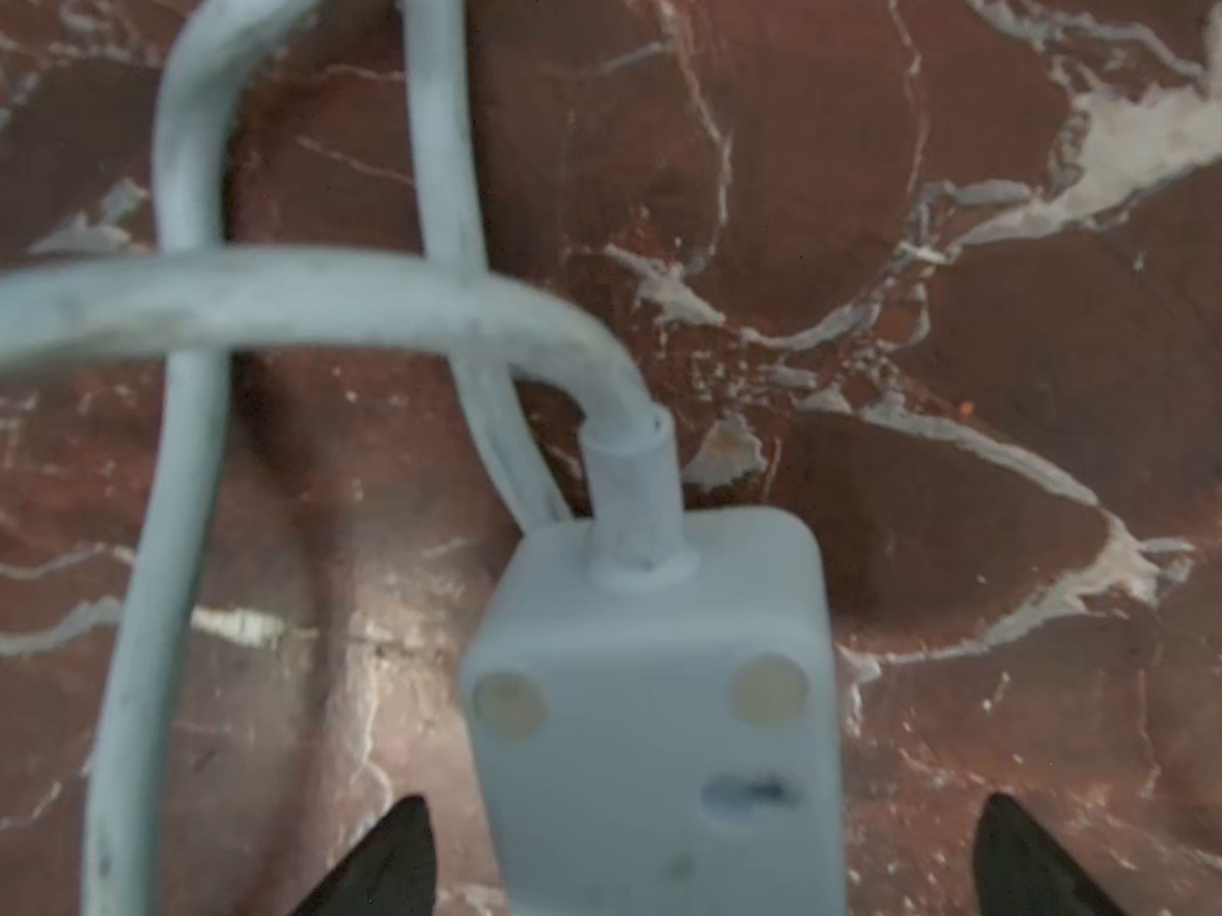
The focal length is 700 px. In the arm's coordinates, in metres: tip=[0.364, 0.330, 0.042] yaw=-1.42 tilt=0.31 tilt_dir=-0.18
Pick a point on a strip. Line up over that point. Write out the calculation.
Strip: at (670, 770)
Where the gripper would land: (704, 829)
Error right in the image ≈ -0.006 m
Error up in the image ≈ 0.016 m
Image right, in the arm's axes = (cos(yaw), sin(yaw)) = (cos(-1.42), sin(-1.42)) = (0.150, -0.989)
Image up, in the arm's axes = (-sin(yaw), cos(yaw)) = (0.989, 0.150)
Move = error right × image right + error up × image up = -0.006 × (0.150, -0.989) + 0.016 × (0.989, 0.150) = (0.015, 0.008) m
Target = tip + move = (0.364, 0.330) + (0.015, 0.008) = (0.379, 0.338) m
Distance to move = √(0.015² + 0.008²) = 0.017 m
Lined up to begin with (within 0.02 m)? 0.017 < 0.02, so yes
